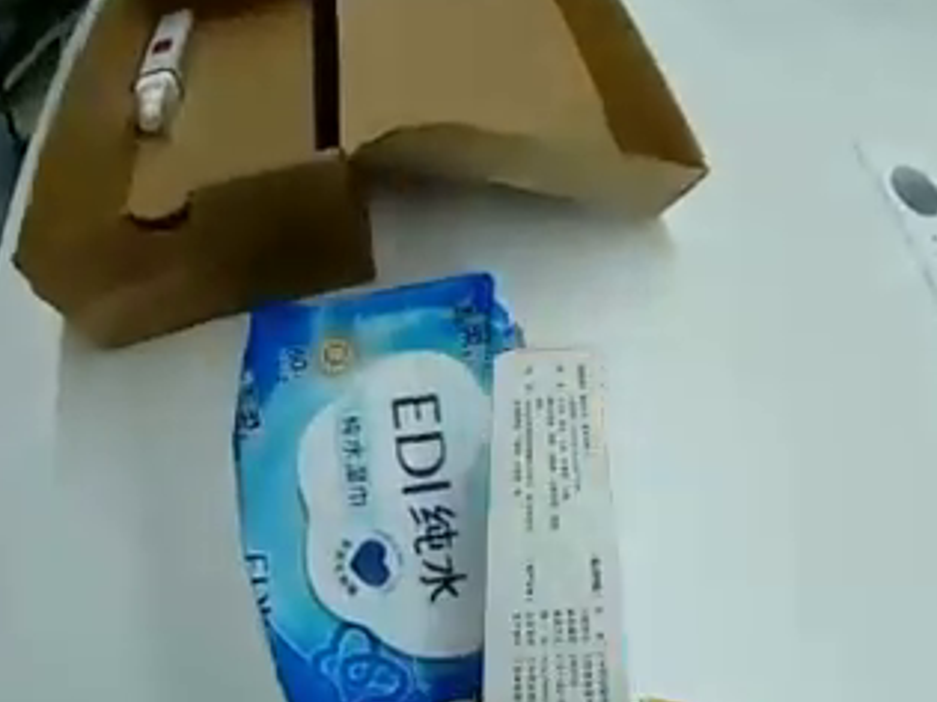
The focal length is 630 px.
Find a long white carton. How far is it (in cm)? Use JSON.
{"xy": [551, 608], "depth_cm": 11.7}
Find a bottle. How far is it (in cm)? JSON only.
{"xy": [156, 87], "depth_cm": 28.8}
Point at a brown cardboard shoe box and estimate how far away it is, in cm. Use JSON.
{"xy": [414, 19], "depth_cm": 25.5}
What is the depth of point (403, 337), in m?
0.23
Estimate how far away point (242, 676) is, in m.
0.22
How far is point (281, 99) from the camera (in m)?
0.32
